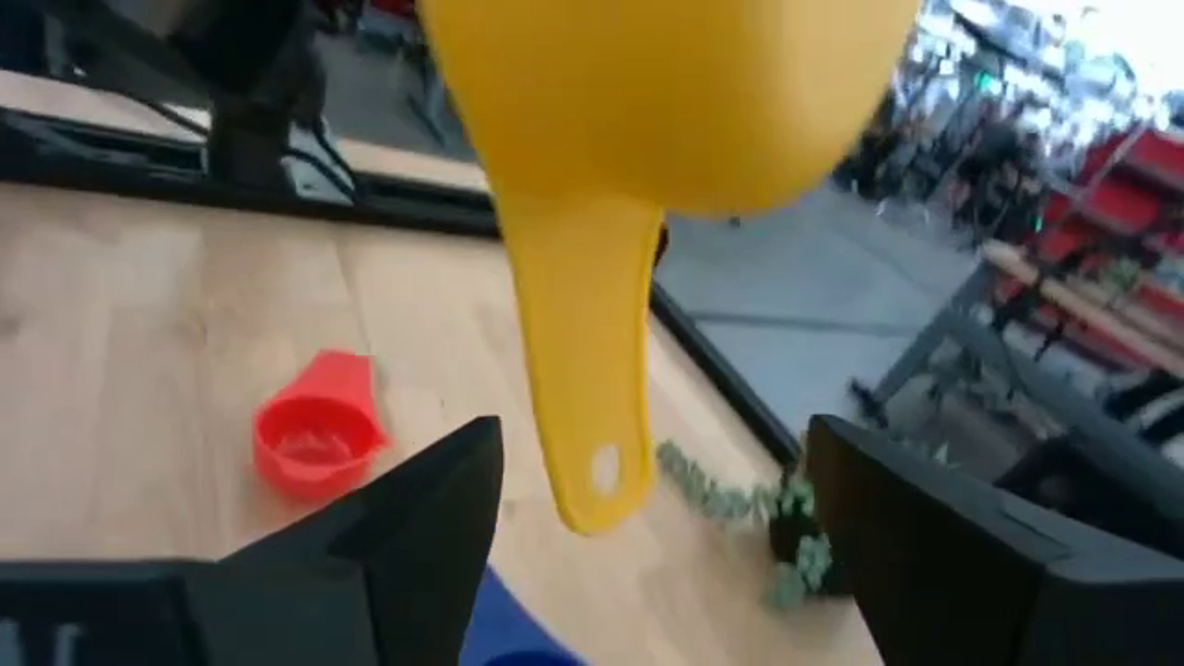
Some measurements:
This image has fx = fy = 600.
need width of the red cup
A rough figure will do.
0.07 m
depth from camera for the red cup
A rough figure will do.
0.31 m
